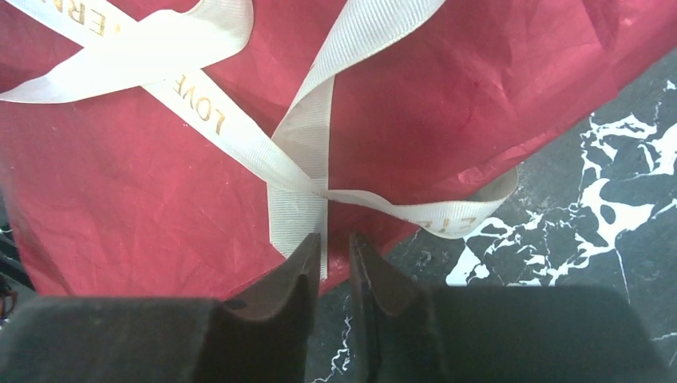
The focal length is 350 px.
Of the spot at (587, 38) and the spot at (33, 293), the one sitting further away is the spot at (33, 293).
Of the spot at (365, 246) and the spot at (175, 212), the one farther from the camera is the spot at (175, 212).
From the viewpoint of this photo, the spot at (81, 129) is 16.6 cm away.
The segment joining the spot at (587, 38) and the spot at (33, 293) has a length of 43.6 cm.
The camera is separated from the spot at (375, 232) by 14.3 cm.
